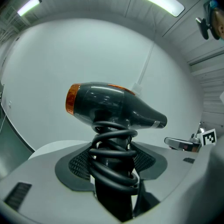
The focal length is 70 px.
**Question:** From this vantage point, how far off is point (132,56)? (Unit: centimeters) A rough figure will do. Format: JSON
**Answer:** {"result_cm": 53}

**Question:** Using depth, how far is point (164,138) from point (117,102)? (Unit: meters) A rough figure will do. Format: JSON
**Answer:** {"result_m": 0.96}

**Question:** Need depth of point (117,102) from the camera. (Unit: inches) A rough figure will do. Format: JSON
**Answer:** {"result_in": 4}

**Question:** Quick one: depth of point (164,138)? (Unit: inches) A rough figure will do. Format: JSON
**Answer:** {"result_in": 27}

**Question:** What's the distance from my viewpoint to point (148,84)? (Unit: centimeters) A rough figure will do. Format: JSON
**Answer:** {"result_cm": 59}

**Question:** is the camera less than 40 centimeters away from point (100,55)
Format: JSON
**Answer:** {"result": false}

